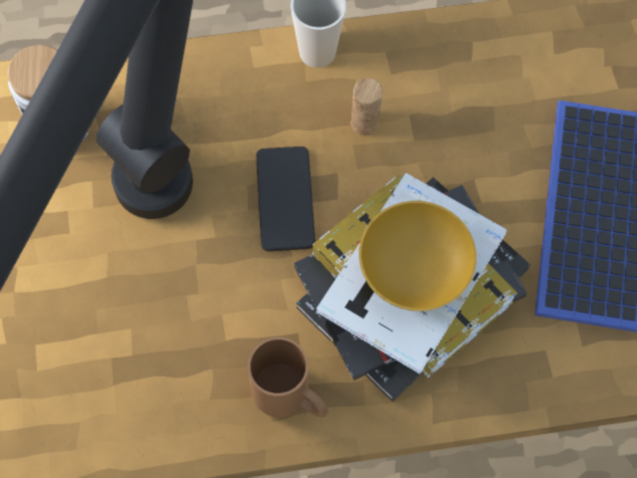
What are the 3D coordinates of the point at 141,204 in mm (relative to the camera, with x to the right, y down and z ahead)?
(-221, -43, 1474)

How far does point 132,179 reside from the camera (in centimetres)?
140.0

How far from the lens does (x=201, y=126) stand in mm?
1554

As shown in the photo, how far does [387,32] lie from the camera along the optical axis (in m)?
1.611

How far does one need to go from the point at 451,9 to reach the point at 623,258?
0.423m

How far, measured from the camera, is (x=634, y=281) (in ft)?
4.794

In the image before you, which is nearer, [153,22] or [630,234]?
[153,22]

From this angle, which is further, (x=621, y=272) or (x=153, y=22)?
(x=621, y=272)

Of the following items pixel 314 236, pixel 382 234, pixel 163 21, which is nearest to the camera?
pixel 163 21

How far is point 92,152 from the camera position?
1539mm

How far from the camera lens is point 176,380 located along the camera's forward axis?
142.6 centimetres

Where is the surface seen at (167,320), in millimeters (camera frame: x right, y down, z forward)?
(-186, 100, 1455)

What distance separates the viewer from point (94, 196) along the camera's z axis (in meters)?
1.516

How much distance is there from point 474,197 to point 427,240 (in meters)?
0.143

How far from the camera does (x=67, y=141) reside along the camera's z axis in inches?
42.63

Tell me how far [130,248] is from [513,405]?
0.513 m

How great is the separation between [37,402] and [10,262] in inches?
14.46

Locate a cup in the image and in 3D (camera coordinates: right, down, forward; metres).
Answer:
(318,39), at (-0.001, -0.256, 1.507)

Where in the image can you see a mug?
(282, 375)
